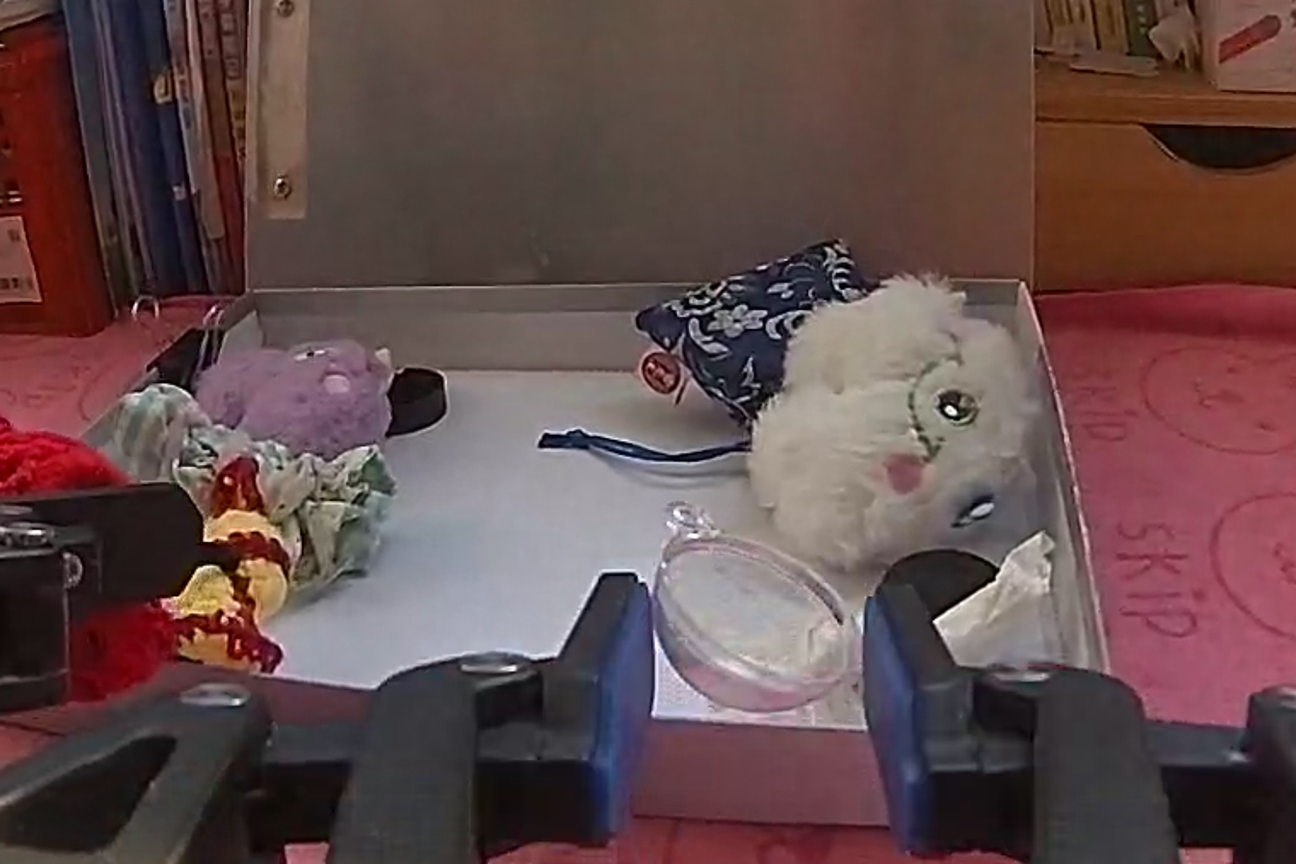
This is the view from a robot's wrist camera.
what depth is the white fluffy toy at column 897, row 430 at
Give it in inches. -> Estimated at 13.2 in.
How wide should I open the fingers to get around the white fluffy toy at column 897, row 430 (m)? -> Around 0.083 m, I'd say.
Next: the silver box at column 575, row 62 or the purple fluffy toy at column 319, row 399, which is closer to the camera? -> The purple fluffy toy is in front.
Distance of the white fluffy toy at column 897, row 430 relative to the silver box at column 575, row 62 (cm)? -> I get 21.2 cm.
